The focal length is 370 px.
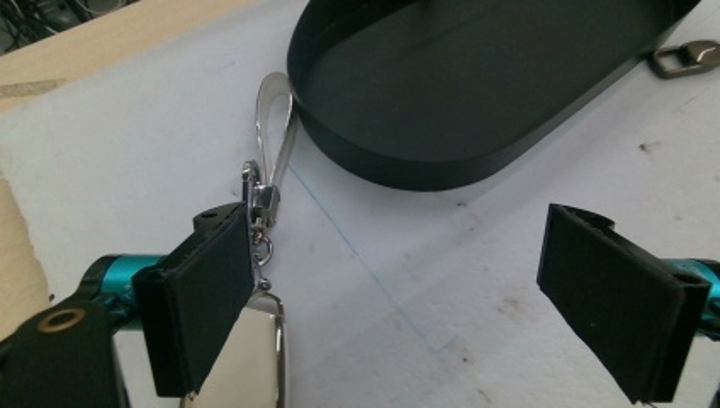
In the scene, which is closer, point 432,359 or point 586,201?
point 432,359

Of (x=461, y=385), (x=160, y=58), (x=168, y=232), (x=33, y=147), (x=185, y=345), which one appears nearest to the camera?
(x=185, y=345)

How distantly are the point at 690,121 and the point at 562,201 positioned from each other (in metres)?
0.103

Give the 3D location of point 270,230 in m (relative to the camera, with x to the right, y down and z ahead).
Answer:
(-0.046, 0.013, 0.191)

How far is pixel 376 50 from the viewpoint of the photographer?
0.243 meters

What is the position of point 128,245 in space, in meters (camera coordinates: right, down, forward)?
(-0.120, 0.021, 0.189)

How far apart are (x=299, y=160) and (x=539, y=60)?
0.553ft

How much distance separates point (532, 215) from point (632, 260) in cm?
12.9

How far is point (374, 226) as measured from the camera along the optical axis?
0.192 metres

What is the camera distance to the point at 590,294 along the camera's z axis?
83mm

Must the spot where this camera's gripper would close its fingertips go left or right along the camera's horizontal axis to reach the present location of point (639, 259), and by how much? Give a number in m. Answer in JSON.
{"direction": "right", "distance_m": 0.044}

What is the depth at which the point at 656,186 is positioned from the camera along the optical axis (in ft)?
0.657

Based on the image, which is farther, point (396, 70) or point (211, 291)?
point (396, 70)

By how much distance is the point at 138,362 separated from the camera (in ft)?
0.543

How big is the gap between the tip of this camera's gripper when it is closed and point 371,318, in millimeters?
74

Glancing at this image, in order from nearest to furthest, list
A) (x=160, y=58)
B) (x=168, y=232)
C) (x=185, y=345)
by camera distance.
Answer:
1. (x=185, y=345)
2. (x=168, y=232)
3. (x=160, y=58)

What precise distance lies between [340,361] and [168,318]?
11.3 cm

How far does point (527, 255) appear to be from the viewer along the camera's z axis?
0.603ft

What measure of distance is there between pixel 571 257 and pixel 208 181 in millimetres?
181

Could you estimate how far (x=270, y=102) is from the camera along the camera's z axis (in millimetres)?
228

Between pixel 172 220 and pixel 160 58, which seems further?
pixel 160 58

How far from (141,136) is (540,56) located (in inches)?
10.07

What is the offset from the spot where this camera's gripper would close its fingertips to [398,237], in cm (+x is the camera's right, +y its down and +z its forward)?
(1.0, 0.9, 7.5)

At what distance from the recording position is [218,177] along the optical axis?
20.6cm

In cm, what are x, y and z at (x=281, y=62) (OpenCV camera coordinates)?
(-5.2, -9.4, 24.3)

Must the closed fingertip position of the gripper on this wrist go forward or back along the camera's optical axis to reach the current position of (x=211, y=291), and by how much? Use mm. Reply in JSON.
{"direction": "back", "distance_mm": 35}

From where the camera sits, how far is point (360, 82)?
232 millimetres
